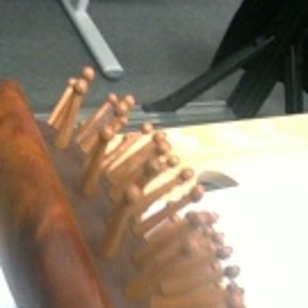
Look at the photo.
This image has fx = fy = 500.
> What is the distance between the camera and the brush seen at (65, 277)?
7.3 centimeters
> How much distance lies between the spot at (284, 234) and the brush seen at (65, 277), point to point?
38.4 centimeters
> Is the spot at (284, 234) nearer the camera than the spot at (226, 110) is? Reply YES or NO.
YES
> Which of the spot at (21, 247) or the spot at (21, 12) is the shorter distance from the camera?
The spot at (21, 247)
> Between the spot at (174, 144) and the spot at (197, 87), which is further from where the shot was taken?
The spot at (197, 87)
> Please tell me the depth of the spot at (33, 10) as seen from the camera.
171.2 centimeters
